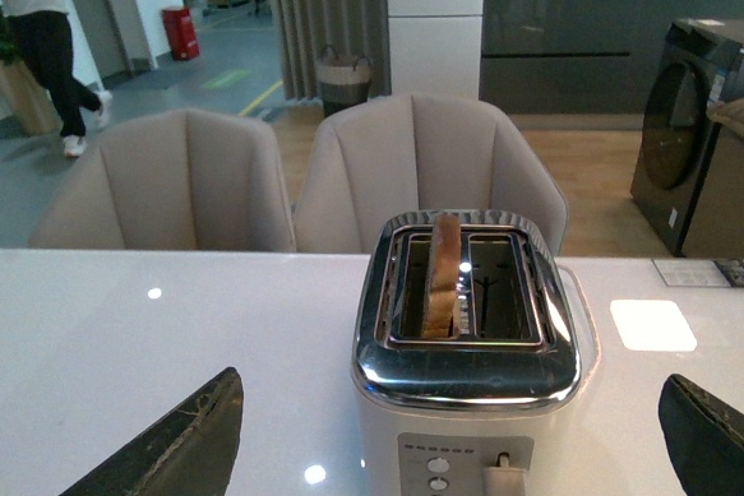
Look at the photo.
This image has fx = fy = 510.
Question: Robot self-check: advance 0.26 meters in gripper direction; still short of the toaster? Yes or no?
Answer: no

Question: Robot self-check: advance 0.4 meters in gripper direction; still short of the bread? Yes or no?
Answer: no

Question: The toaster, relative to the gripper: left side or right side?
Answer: right

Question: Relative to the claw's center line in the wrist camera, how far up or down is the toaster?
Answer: 0.148 meters down

